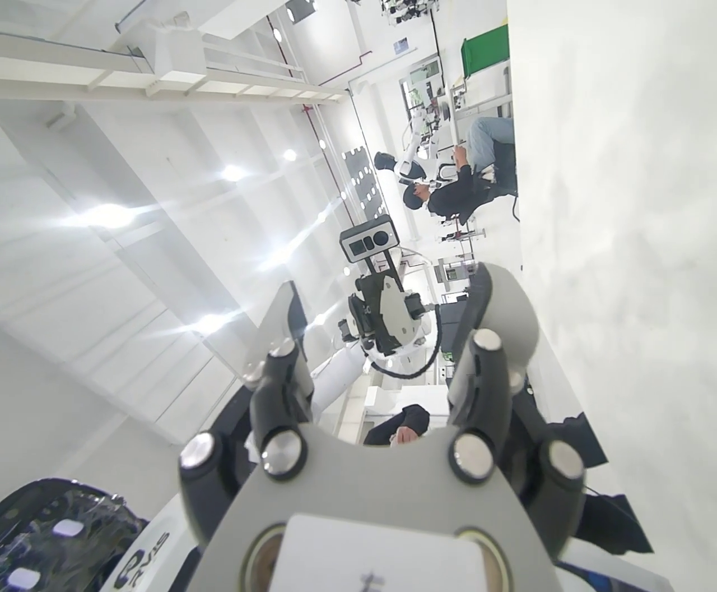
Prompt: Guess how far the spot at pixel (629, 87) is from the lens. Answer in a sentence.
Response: Looking through the camera, the spot at pixel (629, 87) is about 0.14 m away.

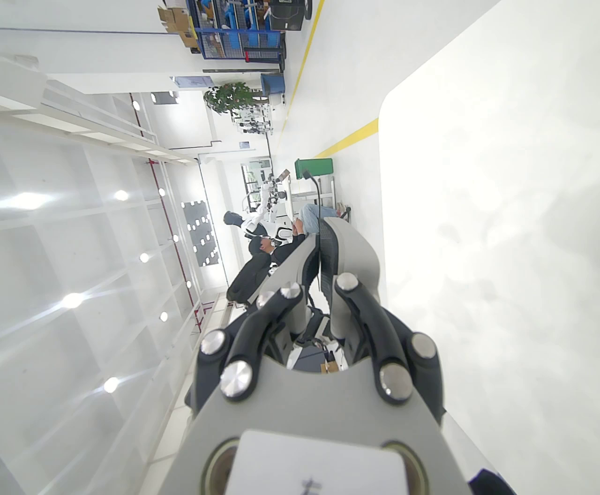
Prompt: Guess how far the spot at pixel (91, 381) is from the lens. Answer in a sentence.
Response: Looking through the camera, the spot at pixel (91, 381) is about 4.42 m away.

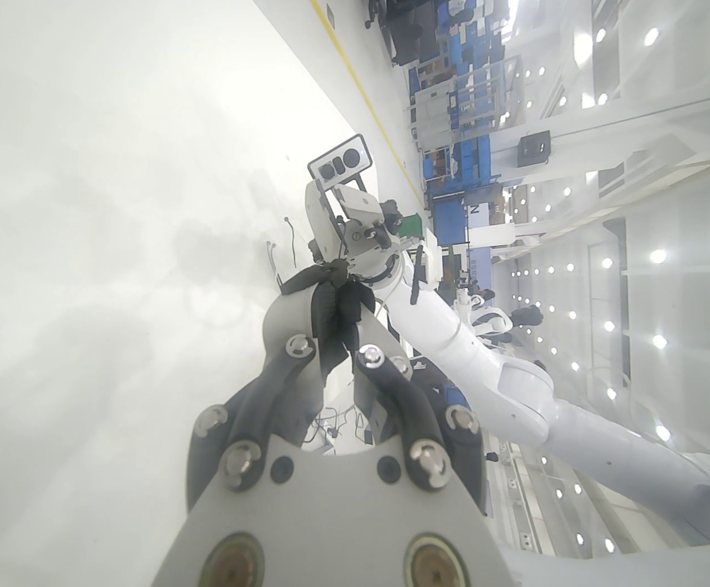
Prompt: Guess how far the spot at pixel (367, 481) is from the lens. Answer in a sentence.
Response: Looking through the camera, the spot at pixel (367, 481) is about 0.06 m away.

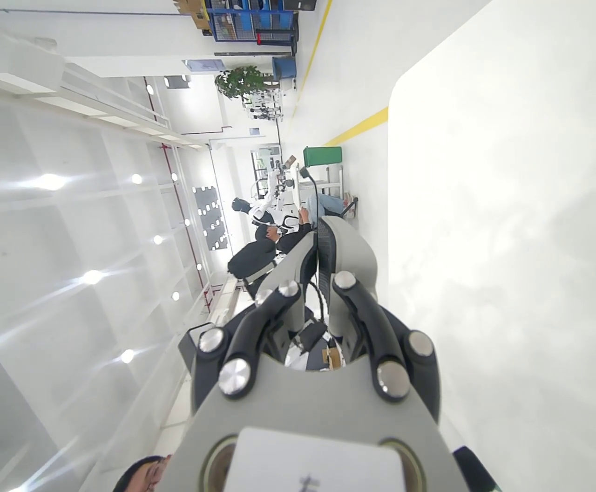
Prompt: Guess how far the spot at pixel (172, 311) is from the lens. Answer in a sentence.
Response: Looking through the camera, the spot at pixel (172, 311) is about 6.30 m away.

